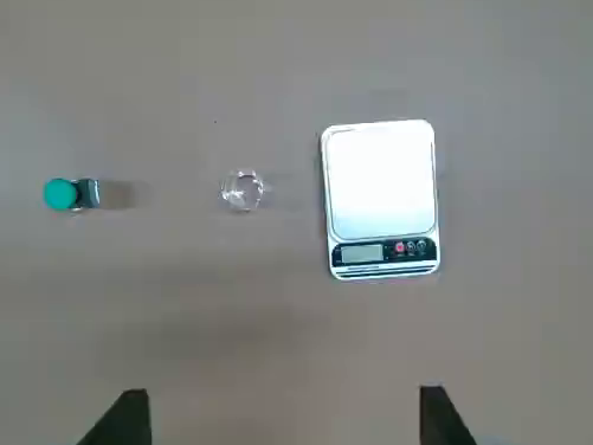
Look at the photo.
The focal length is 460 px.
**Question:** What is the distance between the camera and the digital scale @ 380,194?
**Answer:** 58.5 centimeters.

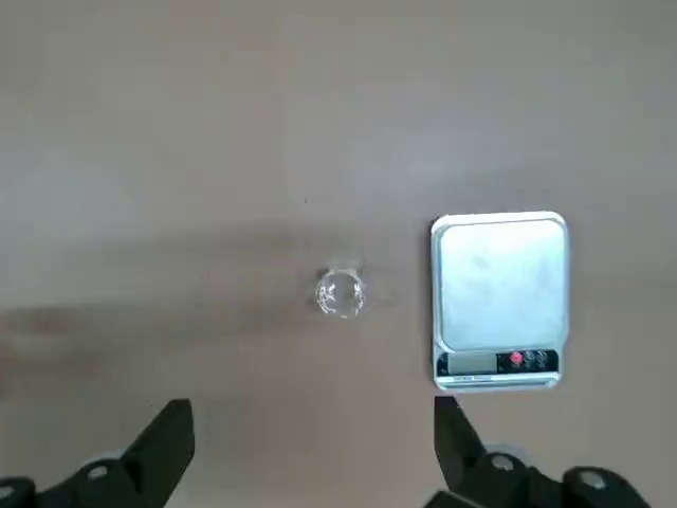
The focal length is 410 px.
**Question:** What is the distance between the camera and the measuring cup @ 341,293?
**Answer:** 47.9 centimeters.

